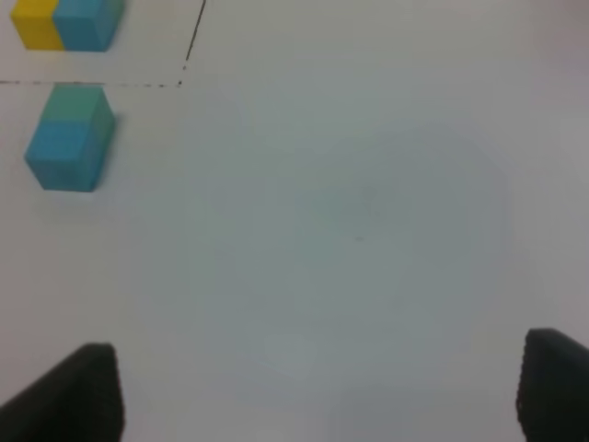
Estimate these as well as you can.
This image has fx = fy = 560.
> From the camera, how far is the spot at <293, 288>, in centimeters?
Approximately 38.7 centimeters.
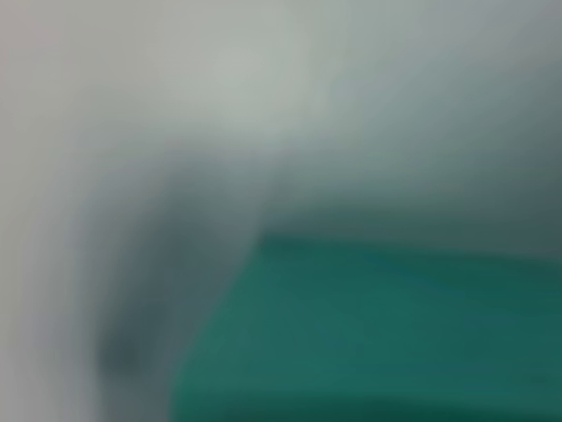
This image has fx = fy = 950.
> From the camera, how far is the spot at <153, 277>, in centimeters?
Approximately 12.3 centimeters.
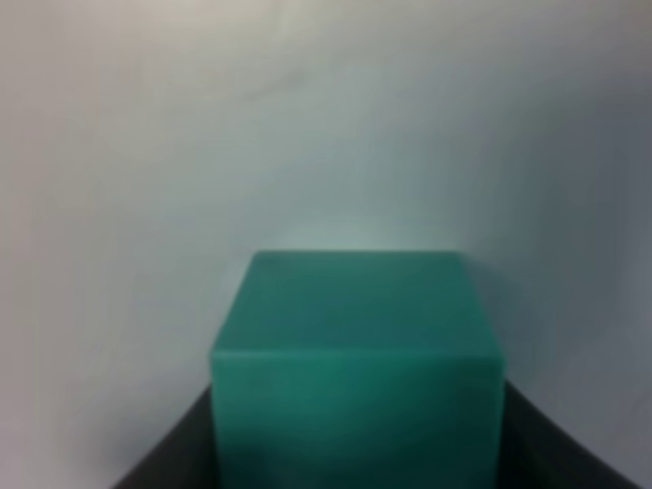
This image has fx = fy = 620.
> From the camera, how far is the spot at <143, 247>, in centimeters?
Approximately 12.3 centimeters.
